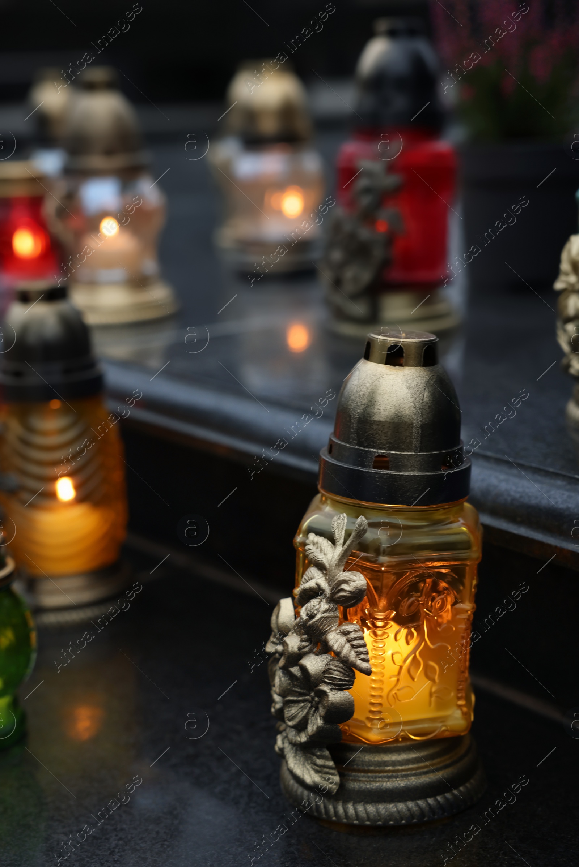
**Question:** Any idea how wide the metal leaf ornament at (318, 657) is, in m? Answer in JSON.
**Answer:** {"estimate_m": 0.051}

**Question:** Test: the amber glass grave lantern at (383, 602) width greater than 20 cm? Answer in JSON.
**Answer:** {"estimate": false}

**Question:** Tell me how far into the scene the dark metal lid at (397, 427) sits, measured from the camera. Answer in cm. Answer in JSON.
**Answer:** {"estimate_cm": 74.2}

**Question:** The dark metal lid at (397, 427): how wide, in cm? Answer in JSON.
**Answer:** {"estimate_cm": 8.1}

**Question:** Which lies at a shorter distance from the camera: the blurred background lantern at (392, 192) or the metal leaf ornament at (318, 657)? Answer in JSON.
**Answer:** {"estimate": "metal leaf ornament"}

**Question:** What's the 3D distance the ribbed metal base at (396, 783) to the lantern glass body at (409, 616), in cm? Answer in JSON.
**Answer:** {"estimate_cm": 8.2}

